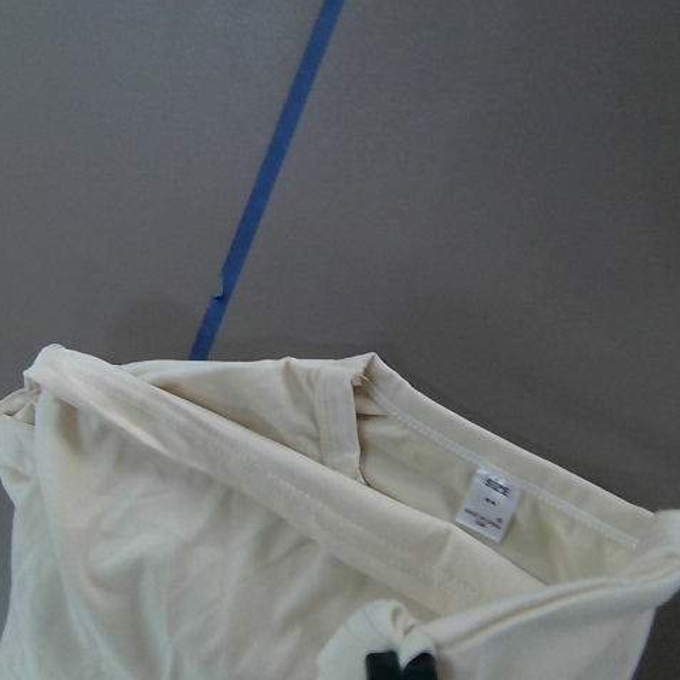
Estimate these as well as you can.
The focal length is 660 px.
Can I get the width of the small white label located at (489, 508)?
Answer:
20 mm
What's the depth to the cloth located at (226, 520)?
Answer:
310 mm
